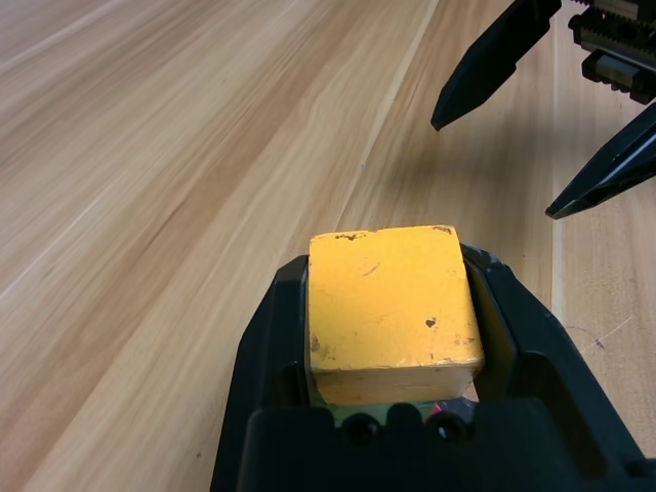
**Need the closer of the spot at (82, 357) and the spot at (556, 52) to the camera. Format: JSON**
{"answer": "spot at (82, 357)"}

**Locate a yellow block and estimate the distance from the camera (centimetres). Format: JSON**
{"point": [394, 299], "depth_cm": 10.1}

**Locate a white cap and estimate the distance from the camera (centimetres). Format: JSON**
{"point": null, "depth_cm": null}

